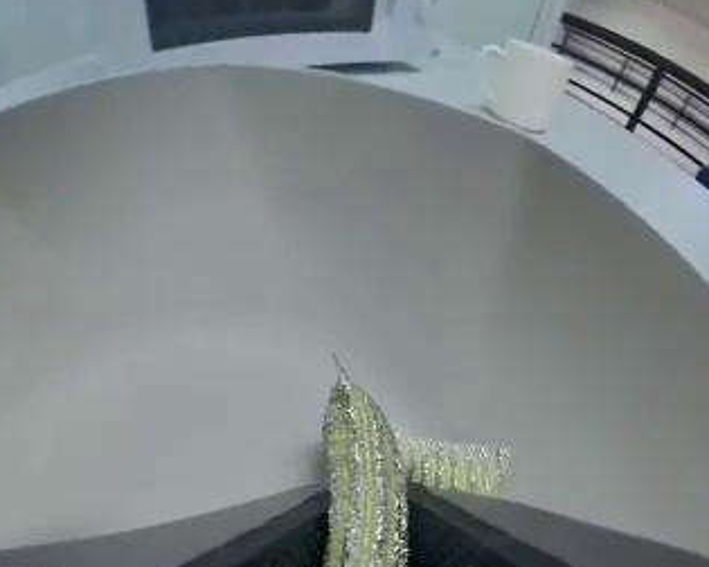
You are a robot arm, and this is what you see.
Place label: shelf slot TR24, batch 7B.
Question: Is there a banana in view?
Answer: No, there isn't one.

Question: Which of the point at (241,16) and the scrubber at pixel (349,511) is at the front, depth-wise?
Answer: the scrubber at pixel (349,511)

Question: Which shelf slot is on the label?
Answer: The label says shelf slot TR24.

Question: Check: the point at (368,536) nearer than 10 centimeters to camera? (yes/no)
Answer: yes

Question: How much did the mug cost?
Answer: The photo can't show its price.

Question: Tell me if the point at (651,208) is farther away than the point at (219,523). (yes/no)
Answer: yes

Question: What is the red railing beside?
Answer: The railing is black, not red; it's beside a white surface.

